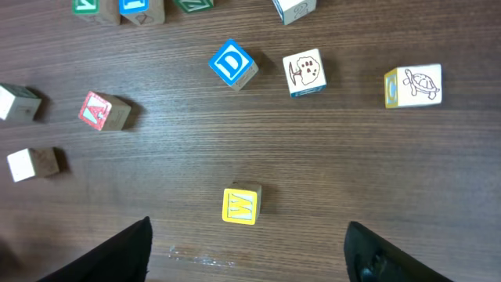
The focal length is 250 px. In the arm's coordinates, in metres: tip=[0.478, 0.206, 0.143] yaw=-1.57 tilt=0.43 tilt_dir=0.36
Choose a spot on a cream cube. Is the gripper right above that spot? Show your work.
Cream cube: pixel (34, 161)
Spot straight below the gripper: (274, 171)
Offset right in the picture ≈ -0.252 m
Offset up in the picture ≈ 0.006 m
Picture right, in the arm's axes = (cos(yaw), sin(yaw)) = (cos(-1.57), sin(-1.57)) = (0.001, -1.000)
Picture up, in the arm's axes = (-sin(yaw), cos(yaw)) = (1.000, 0.001)
Move = offset right × picture right + offset up × picture up = -0.252 × (0.001, -1.000) + 0.006 × (1.000, 0.001) = (0.006, 0.252) m
New position = tip + move = (0.478, 0.206) + (0.006, 0.252) = (0.484, 0.458) m
Length of the move = √(0.006² + 0.252²) = 0.252 m
Lined up (within 0.02 m)? 0.252 ≥ 0.02, so no
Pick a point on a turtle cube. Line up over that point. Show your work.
Turtle cube: pixel (412, 82)
Spot straight below the gripper: (274, 171)
Offset right in the picture ≈ 0.108 m
Offset up in the picture ≈ 0.076 m
Picture right, in the arm's axes = (cos(yaw), sin(yaw)) = (cos(-1.57), sin(-1.57)) = (0.001, -1.000)
Picture up, in the arm's axes = (-sin(yaw), cos(yaw)) = (1.000, 0.001)
Move = offset right × picture right + offset up × picture up = 0.108 × (0.001, -1.000) + 0.076 × (1.000, 0.001) = (0.076, -0.108) m
New position = tip + move = (0.478, 0.206) + (0.076, -0.108) = (0.554, 0.098) m
Length of the move = √(0.076² + (-0.108)²) = 0.132 m
Lined up before moving (within 0.02 m)? 0.132 ≥ 0.02, so no
